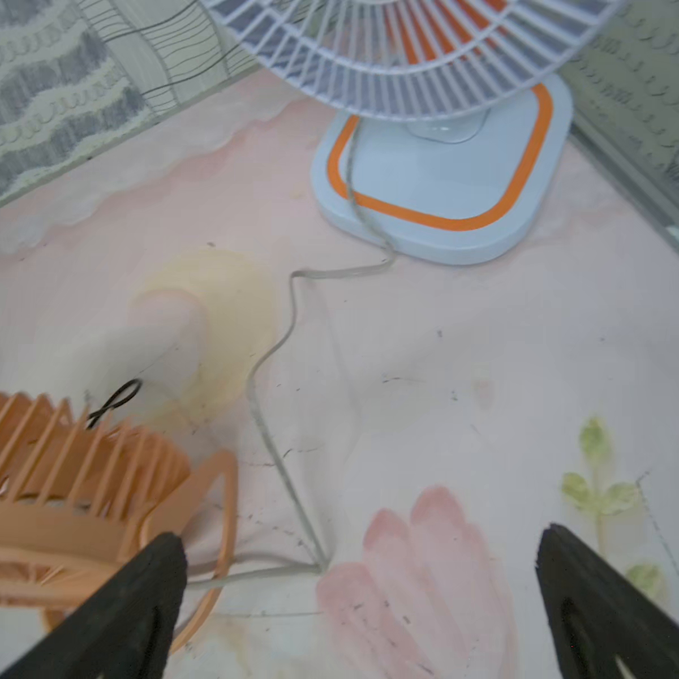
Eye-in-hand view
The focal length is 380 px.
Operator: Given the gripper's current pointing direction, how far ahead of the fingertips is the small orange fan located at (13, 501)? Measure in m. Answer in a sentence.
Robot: Along where the gripper points, the separation between its tips and the small orange fan located at (13, 501) is 0.049 meters.
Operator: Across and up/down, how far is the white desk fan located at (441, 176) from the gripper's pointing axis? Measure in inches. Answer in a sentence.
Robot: The alignment correction needed for the white desk fan located at (441, 176) in the gripper's frame is 2.5 inches right and 2.2 inches up.
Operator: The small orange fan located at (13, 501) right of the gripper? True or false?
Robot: False
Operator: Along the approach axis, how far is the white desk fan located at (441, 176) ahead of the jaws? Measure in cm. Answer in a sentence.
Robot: The remaining forward travel before the fingers are even with the white desk fan located at (441, 176) is 25.6 centimeters.
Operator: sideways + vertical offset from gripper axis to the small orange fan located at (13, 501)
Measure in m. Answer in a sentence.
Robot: The in-plane displacement from the gripper axis to the small orange fan located at (13, 501) amounts to 0.145 meters left and 0.043 meters down.
